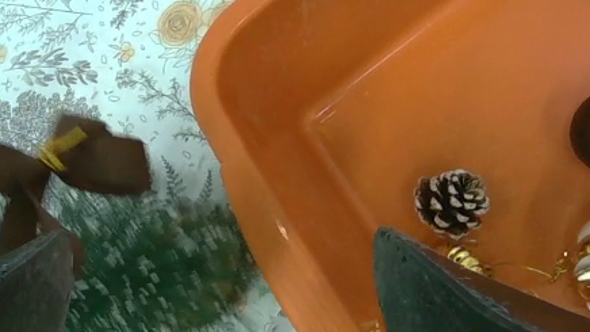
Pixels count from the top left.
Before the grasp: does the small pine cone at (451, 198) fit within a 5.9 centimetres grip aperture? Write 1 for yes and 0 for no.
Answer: 1
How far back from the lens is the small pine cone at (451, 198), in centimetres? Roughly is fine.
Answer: It's about 28 centimetres away.
